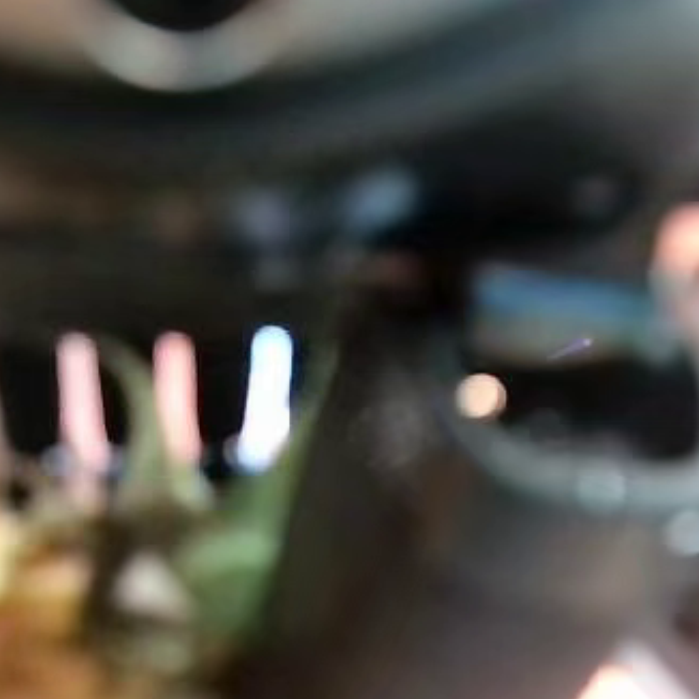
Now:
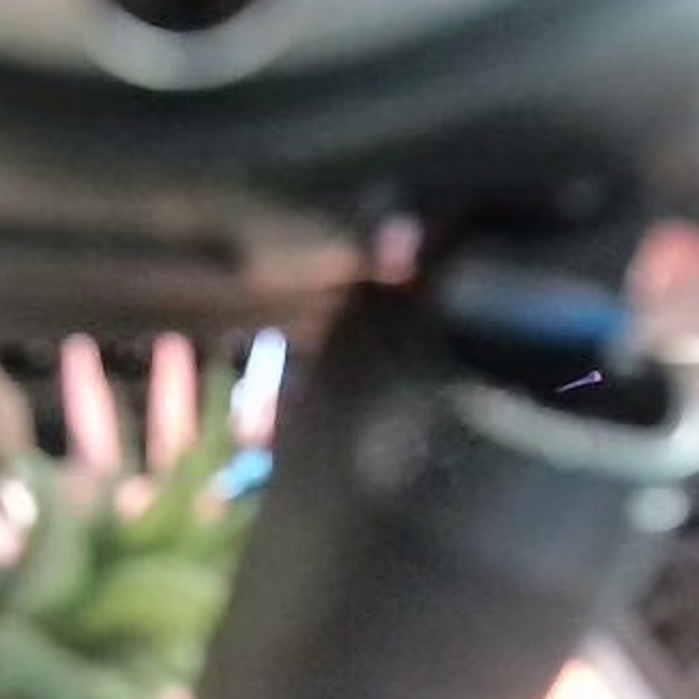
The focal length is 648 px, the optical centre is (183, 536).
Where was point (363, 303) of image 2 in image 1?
on the gripper
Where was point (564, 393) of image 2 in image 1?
on the gripper
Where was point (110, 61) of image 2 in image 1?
on the gripper
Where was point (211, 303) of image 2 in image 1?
on the gripper
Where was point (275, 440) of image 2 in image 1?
on the gripper
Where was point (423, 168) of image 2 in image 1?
on the gripper
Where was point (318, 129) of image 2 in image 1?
on the gripper
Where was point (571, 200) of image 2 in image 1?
on the gripper
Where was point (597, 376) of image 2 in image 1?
on the gripper
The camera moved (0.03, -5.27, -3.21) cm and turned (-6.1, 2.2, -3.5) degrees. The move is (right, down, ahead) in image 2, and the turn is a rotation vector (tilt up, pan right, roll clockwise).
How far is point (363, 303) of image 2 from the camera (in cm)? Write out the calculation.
Match in image 1: it moves with the camera, so can't triangulate
Depth ≈ 5.7 cm
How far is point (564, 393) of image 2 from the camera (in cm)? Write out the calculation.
Match in image 1: it moves with the camera, so can't triangulate
Depth ≈ 5.5 cm
